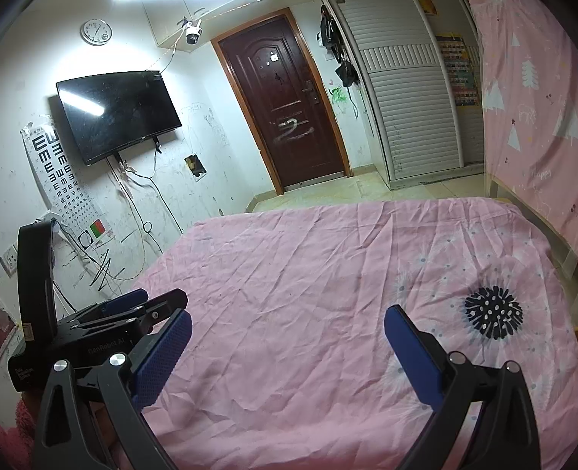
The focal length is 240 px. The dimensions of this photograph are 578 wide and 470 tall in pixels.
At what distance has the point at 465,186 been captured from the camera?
153.4 centimetres

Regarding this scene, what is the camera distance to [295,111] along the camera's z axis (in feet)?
7.325

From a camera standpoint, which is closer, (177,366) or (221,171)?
(177,366)

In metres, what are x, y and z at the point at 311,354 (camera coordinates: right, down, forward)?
(0.016, 0.085, 0.152)

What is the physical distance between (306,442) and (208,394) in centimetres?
8.8

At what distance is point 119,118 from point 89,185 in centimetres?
45.1

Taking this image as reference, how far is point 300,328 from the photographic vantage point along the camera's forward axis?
175 millimetres

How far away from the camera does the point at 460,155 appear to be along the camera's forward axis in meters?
1.593

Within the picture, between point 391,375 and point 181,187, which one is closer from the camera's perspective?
point 391,375

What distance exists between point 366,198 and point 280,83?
58.28 inches

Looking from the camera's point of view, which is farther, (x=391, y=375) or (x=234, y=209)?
(x=234, y=209)

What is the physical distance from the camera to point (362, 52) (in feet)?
4.296

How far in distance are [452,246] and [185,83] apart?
95.36 inches

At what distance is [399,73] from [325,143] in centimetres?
116.4

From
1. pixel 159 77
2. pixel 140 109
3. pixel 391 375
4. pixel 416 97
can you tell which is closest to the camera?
pixel 391 375

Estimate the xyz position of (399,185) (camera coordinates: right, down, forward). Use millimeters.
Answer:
(968, -441, 1871)

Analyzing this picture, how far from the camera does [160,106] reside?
4.296ft

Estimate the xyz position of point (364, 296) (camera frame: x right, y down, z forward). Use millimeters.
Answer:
(62, 49, 179)

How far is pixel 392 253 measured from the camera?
208mm

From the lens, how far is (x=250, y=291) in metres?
0.236

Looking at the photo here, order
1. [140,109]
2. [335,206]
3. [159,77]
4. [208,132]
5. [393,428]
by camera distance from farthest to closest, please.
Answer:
[208,132], [159,77], [140,109], [335,206], [393,428]

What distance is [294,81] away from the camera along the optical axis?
2.049 m

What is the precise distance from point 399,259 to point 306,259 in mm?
98
